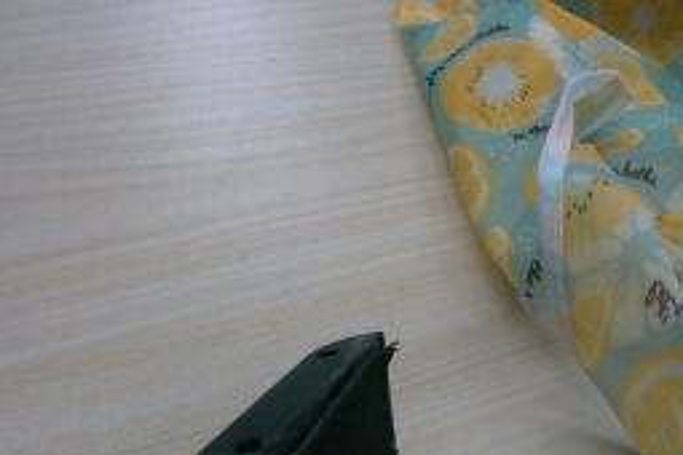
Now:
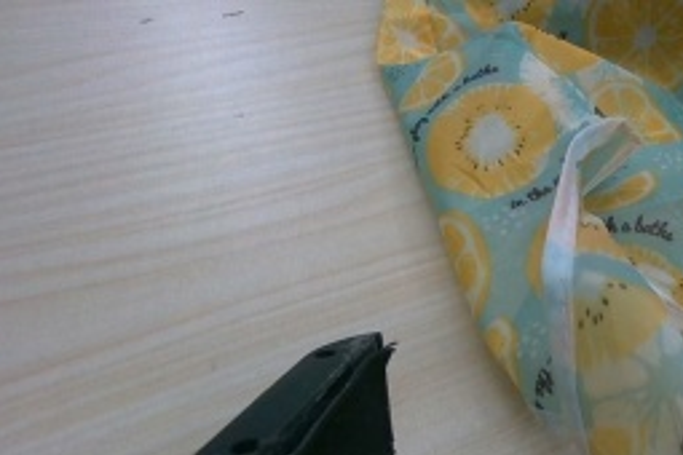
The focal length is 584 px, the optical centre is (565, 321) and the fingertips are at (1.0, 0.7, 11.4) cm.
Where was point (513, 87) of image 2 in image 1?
[521, 43]
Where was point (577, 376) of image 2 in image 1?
[562, 259]
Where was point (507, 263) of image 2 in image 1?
[508, 183]
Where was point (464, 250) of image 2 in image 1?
[470, 171]
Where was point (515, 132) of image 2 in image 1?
[521, 80]
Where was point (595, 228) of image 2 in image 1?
[586, 149]
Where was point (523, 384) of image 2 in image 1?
[516, 277]
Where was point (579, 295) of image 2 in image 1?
[569, 192]
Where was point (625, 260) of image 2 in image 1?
[609, 169]
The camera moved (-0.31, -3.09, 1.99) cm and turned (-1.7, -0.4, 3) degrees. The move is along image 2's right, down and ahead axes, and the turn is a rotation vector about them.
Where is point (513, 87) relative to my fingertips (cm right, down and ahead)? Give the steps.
In image 1: (521, 43)
Lens distortion: small
Corrected for the turn = (521, 43) rotated by (1.7, 0.4, -3) degrees = (509, 24)
Parallax in y = 24 - 87 = -63 px
Pixels from centre = 24 - 321 = -297 px
Depth = (focal length × move down - pixels from centre × move ahead) / parallax = (584 × (-3.09) - (-297) × 1.99) / (-63) = (-1804.56 - (-591.03)) / (-63) = -1213.53 / (-63) = 19.3 cm
Right of the camera = (x - centre x) × depth / focal length = (513 - 565) × 19.3 / 584 = -1.7 cm
Down from the camera = (y - centre y) × depth / focal length = (87 - 321) × 19.3 / 584 = -7.7 cm
Offset = (right, down, depth) - fingertips = (-1.7, -7.7, 19.3) - (1.0, 0.7, 11.4) = (-2.7, -8.4, 7.9) cm
Is that point where the fingertips would close? no
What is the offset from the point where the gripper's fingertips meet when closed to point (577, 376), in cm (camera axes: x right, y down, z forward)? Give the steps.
In image 1: (562, 259)
Lens distortion: small
Corrected for the turn = (562, 259) rotated by (1.7, 0.4, -3) degrees = (562, 242)
Parallax in y = 242 - 376 = -134 px
Pixels from centre = 242 - 321 = -79 px
Depth = (focal length × move down - pixels from centre × move ahead) / parallax = (584 × (-3.09) - (-79) × 1.99) / (-134) = (-1804.56 - (-157.21)) / (-134) = -1647.35 / (-134) = 12.3 cm
Right of the camera = (x - centre x) × depth / focal length = (577 - 565) × 12.3 / 584 = 0.3 cm
Down from the camera = (y - centre y) × depth / focal length = (376 - 321) × 12.3 / 584 = 1.2 cm
Offset = (right, down, depth) - fingertips = (0.3, 1.2, 12.3) - (1.0, 0.7, 11.4) = (-0.7, 0.5, 0.9) cm
Is that point where the fingertips would close? maybe
